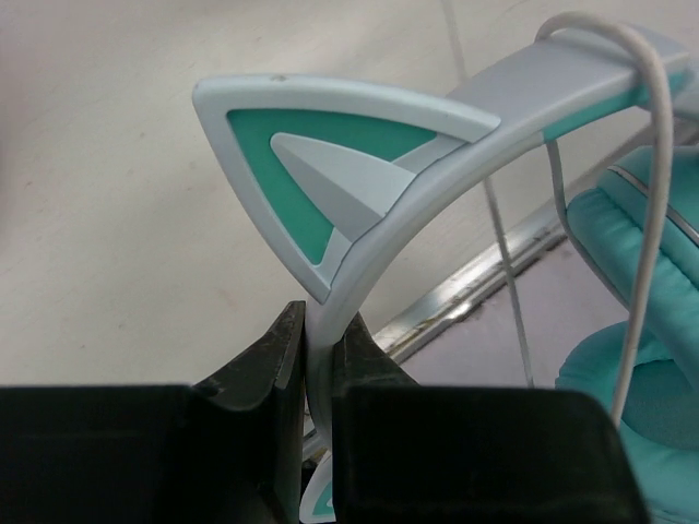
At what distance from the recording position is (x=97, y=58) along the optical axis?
0.329 metres

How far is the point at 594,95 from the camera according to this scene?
0.233 ft

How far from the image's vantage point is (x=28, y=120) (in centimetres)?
32.7

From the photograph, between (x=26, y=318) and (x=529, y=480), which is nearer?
(x=529, y=480)

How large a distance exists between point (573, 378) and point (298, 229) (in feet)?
0.480

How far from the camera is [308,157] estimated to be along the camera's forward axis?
7.9 cm

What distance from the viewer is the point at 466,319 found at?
0.382 meters

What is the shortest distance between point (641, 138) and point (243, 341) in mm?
400

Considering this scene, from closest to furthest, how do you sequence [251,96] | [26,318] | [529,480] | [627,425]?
[529,480]
[251,96]
[627,425]
[26,318]

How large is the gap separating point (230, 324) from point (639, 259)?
0.311 m

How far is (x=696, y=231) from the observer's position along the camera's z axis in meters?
0.095

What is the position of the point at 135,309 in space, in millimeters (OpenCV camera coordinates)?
(-168, 35, 348)

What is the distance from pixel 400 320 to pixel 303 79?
1.053 ft

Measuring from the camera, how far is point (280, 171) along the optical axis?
81mm

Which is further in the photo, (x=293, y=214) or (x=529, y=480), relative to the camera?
(x=293, y=214)

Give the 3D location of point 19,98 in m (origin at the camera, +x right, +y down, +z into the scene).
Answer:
(-0.247, -0.128, 0.325)

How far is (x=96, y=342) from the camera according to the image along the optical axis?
347 millimetres

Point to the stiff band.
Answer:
(458,154)
